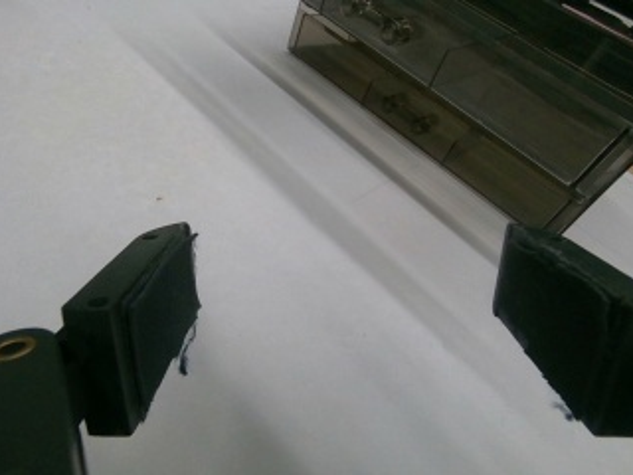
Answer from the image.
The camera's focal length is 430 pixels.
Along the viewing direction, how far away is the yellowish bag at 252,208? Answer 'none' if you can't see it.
none
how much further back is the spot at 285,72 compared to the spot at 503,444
14.7cm
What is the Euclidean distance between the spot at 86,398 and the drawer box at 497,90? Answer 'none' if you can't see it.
17.6cm
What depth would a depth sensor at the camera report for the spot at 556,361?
8.4cm
